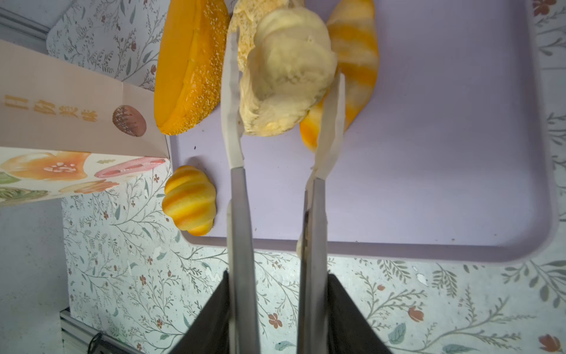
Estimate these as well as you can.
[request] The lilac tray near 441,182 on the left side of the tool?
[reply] No.
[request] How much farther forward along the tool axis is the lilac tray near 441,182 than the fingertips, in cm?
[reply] 8.1
